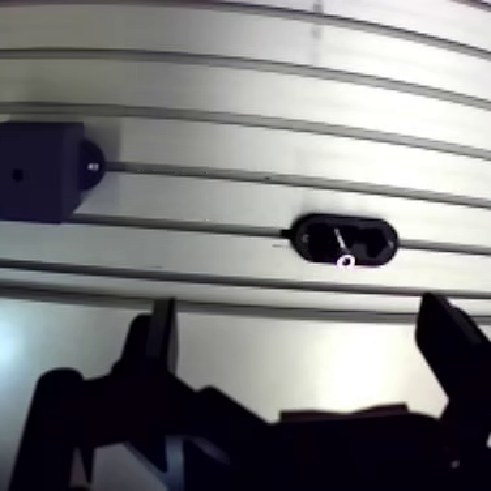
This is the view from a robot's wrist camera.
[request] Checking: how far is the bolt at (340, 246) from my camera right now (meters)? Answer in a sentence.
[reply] The bolt at (340, 246) is at a depth of 0.43 m.
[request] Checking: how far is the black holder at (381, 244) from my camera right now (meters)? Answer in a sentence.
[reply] The black holder at (381, 244) is at a depth of 0.43 m.
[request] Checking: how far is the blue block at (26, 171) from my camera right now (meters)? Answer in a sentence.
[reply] The blue block at (26, 171) is at a depth of 0.37 m.
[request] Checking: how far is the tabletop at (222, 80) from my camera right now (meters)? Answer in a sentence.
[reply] The tabletop at (222, 80) is at a depth of 0.42 m.
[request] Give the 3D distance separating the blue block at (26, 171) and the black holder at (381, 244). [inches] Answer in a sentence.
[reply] The actual distance between the blue block at (26, 171) and the black holder at (381, 244) is close to 12 in.
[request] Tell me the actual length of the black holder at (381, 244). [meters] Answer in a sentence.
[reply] The longest side of the black holder at (381, 244) is approximately 0.11 m.
